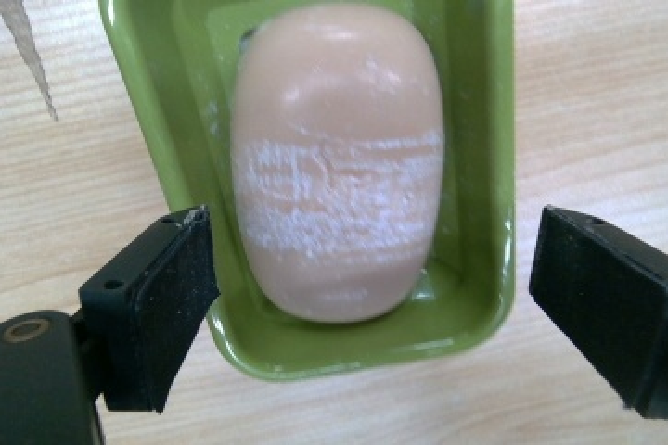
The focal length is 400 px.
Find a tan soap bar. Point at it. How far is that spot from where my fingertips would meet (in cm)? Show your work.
Where the fingertips would meet: at (366, 249), depth ≈ 11.4 cm
Tan soap bar: at (338, 127), depth ≈ 10.0 cm
Ahead = object depth - fingertip depth = 10.0 - 11.4 = -1.4 cm
Right of the fingertips ≈ -0.8 cm
Down from the fingertips ≈ -3.1 cm
Distance = √(ahead² + right² + down²) = √((-1.4)² + (-0.8)² + (-3.1)²) = 3.5 cm
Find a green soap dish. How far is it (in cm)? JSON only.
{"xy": [175, 38], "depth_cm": 11.4}
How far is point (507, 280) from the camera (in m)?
0.120
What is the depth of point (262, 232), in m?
0.111
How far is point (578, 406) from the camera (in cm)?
18.7
